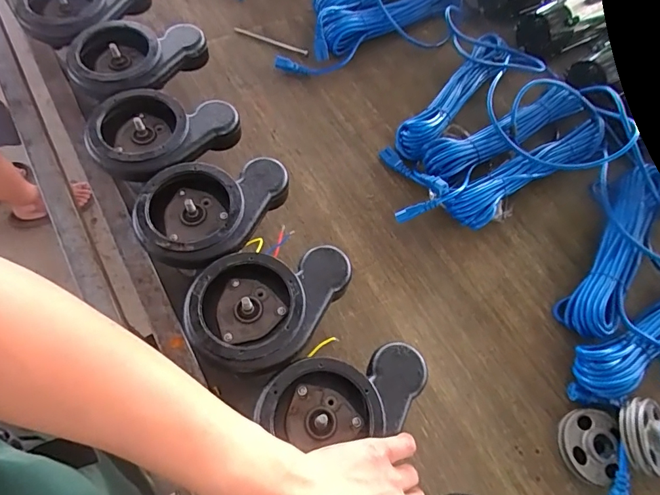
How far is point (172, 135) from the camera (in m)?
0.487
